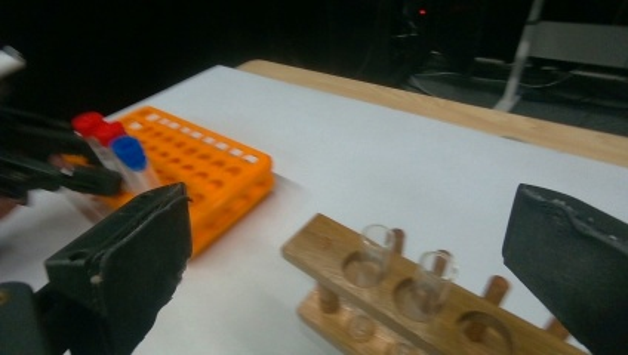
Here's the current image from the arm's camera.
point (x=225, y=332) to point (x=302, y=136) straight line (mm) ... 258
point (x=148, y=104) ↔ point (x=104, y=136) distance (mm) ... 363
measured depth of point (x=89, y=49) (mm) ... 976
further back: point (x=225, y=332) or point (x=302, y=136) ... point (x=302, y=136)
